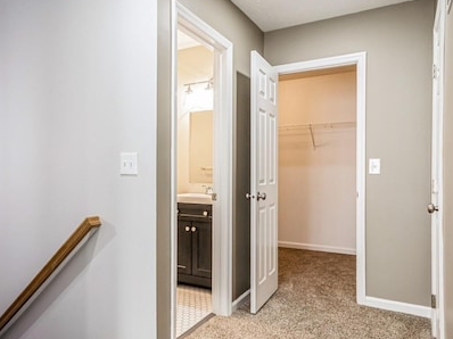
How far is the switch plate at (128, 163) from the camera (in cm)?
208.8
